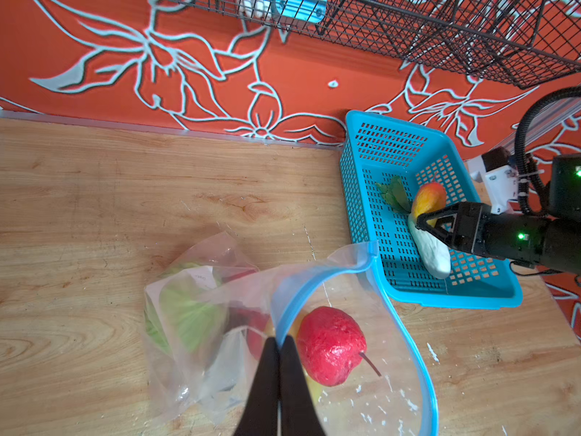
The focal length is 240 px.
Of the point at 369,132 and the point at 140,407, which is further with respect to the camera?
the point at 369,132

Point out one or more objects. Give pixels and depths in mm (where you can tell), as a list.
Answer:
- red fruit (330,345): 202 mm
- bag (194,378)
- zipper (409,341)
- cabbage (187,313)

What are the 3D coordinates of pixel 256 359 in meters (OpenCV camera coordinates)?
(-0.037, 0.140, 0.262)

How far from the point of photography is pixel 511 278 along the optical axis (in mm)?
422

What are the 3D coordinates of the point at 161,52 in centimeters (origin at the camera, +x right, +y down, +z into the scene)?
(-21.0, -25.1, 37.5)

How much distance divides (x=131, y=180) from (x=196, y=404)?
1.094 ft

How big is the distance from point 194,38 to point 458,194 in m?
0.561

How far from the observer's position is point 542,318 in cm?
54.9

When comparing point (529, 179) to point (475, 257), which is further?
point (475, 257)

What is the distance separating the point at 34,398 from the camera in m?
0.263

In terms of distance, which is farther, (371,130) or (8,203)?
(371,130)

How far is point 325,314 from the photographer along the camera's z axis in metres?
0.220

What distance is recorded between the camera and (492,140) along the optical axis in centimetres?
71.2

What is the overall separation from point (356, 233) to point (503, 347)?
34.3cm

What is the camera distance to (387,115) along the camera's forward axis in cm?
56.8

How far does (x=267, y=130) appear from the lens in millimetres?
547

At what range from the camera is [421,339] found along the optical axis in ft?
1.448

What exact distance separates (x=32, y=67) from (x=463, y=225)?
69.5cm
